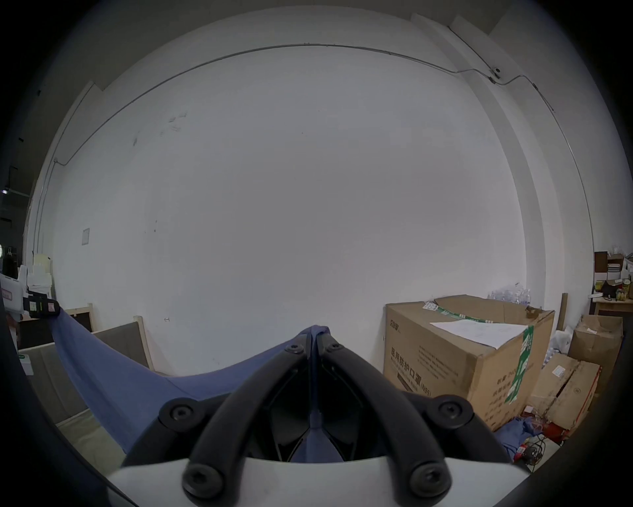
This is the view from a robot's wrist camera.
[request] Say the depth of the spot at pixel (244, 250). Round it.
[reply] 88 cm.
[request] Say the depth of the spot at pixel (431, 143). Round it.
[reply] 91 cm.
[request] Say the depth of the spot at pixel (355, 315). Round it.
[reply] 86 cm.
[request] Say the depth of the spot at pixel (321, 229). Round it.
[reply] 88 cm.
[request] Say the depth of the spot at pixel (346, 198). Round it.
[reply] 89 cm.
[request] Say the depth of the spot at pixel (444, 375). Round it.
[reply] 36 cm.
